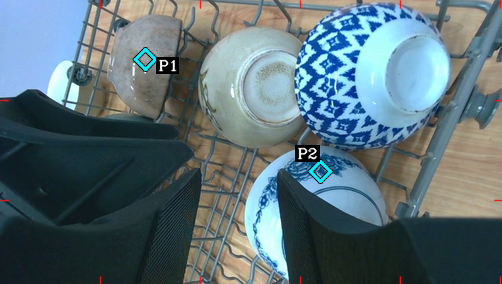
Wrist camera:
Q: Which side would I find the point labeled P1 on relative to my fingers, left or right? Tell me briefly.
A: Left for the point labeled P1.
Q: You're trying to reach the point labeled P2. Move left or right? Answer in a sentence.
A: For the point labeled P2, it's right.
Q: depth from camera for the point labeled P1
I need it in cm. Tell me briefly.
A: 26.5 centimeters, roughly.
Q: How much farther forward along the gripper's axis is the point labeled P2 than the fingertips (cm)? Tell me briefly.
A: Around 1.7 centimeters forward.
